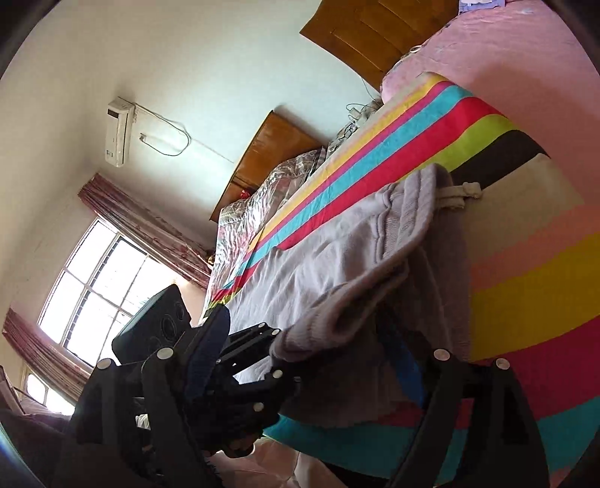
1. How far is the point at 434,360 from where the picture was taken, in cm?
7 centimetres
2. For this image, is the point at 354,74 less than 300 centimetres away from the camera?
yes
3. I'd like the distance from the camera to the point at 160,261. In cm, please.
239 centimetres
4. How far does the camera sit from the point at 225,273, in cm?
193 centimetres
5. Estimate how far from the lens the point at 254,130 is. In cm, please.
164 centimetres
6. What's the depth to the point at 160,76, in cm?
126 centimetres
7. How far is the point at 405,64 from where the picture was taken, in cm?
75 centimetres
